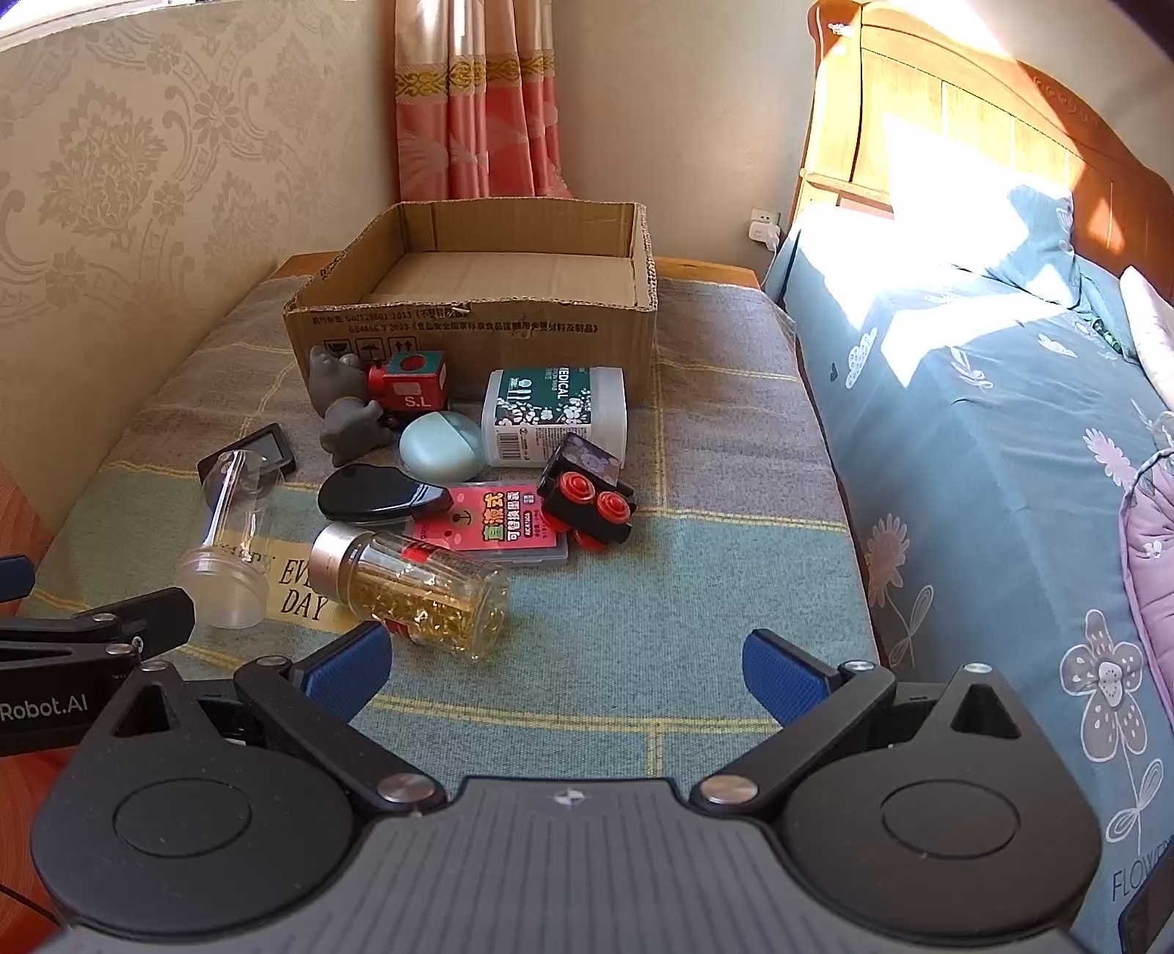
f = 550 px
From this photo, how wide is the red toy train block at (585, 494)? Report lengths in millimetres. 51 millimetres
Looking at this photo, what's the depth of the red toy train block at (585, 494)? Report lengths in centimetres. 27.0 centimetres
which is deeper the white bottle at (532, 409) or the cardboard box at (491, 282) the cardboard box
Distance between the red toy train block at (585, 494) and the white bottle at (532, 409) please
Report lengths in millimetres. 68 millimetres
